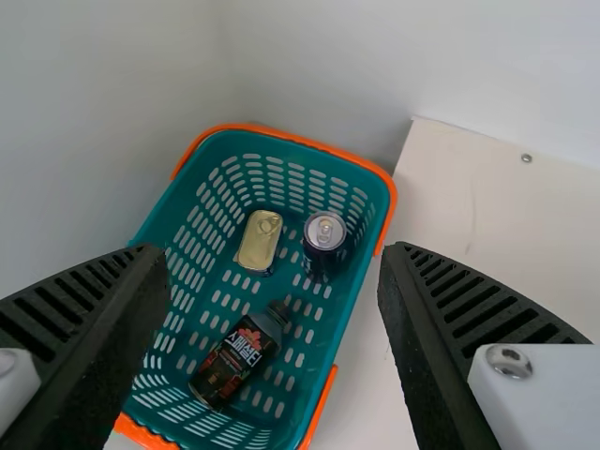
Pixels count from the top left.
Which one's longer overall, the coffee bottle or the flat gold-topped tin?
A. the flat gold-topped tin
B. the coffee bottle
B. the coffee bottle

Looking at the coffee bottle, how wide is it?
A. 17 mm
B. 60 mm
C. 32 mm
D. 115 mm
B. 60 mm

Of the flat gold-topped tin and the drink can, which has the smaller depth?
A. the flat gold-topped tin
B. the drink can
B. the drink can

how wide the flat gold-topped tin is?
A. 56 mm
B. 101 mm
A. 56 mm

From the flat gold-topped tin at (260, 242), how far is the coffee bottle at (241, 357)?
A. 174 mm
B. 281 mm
A. 174 mm

